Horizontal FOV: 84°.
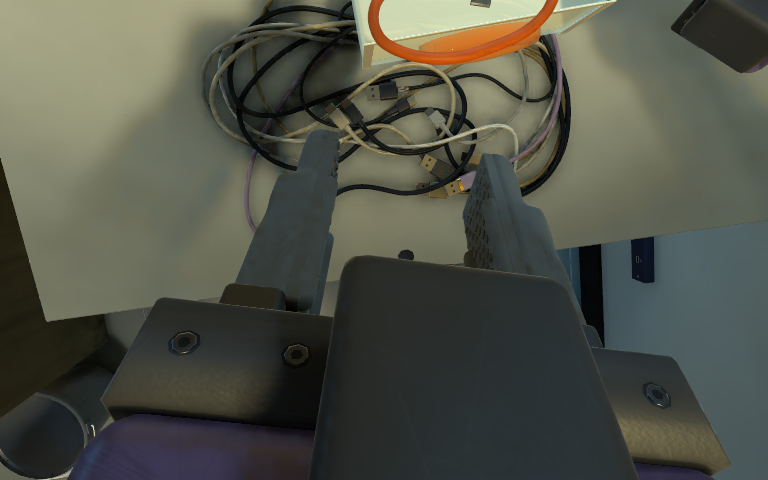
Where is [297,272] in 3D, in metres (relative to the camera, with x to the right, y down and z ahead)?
(-0.019, 0.007, 0.095)

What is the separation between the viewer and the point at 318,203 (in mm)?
115

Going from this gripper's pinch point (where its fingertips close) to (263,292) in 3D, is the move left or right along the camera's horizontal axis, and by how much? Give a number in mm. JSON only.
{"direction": "left", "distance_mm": 33}

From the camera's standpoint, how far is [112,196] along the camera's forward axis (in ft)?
1.294

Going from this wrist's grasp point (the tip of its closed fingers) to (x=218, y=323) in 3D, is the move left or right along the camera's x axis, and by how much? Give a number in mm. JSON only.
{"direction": "left", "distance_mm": 35}

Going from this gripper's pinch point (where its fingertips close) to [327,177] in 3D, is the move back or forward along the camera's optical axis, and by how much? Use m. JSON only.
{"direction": "back", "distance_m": 0.032}

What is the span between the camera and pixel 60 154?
0.385 m

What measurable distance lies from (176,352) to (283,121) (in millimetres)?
357

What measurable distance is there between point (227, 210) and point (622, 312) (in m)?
1.025

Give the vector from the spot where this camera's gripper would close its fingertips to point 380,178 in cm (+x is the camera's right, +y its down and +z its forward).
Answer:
(-1.1, -3.5, 25.3)

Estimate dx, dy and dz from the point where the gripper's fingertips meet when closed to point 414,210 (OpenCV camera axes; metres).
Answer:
(0.022, -0.005, 0.261)

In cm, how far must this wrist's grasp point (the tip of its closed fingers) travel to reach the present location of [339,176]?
25.8

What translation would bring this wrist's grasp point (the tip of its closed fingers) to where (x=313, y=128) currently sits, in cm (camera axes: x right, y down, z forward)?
(-7.4, -8.0, 24.1)

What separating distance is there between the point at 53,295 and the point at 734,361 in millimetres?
1012

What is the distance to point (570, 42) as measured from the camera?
401 mm

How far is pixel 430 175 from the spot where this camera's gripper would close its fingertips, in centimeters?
26.1

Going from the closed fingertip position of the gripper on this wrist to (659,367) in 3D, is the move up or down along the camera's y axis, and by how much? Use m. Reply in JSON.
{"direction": "down", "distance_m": 0.047}

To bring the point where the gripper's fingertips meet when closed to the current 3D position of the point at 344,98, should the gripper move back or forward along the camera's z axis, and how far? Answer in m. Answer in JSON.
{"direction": "forward", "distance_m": 0.238}

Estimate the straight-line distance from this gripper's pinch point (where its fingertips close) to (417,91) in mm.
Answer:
267

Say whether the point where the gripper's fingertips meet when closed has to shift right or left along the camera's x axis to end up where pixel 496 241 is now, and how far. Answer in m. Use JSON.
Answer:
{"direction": "right", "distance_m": 0.023}
